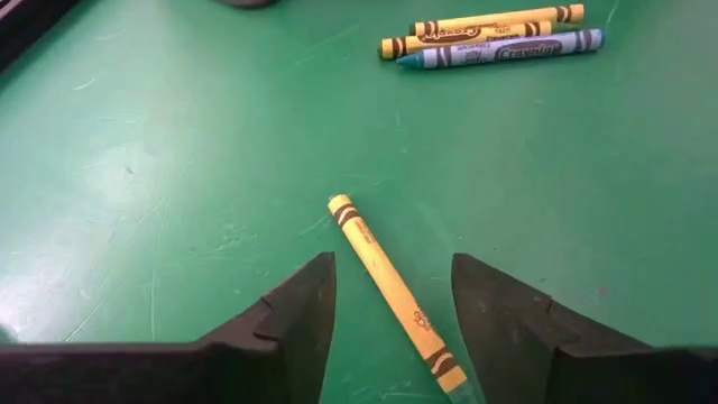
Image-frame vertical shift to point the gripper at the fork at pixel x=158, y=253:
No fork in this image
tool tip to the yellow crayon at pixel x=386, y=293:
0.8 in
